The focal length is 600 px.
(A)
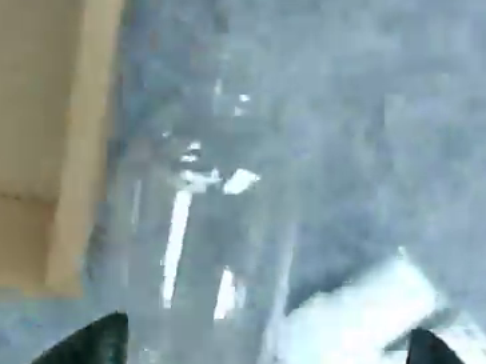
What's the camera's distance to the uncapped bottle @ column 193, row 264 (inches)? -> I'd estimate 6.3 inches.
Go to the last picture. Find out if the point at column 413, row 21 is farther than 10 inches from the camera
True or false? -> false
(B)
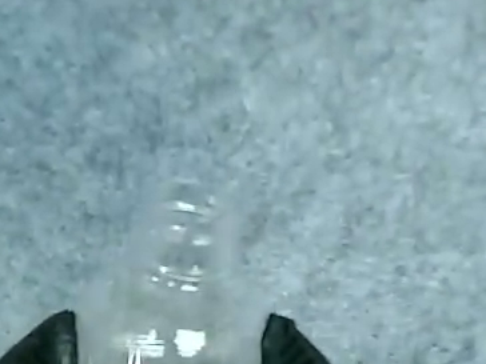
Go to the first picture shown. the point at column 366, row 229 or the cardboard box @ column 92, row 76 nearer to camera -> That would be the cardboard box @ column 92, row 76.
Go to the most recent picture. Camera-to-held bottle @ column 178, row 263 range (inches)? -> Looks like 5.5 inches.
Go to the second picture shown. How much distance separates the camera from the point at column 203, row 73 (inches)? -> The point at column 203, row 73 sits about 4.9 inches away.
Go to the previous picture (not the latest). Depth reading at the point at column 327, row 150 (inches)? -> 5.9 inches or so.
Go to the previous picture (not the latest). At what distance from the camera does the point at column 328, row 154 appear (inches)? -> I'd say 5.9 inches.
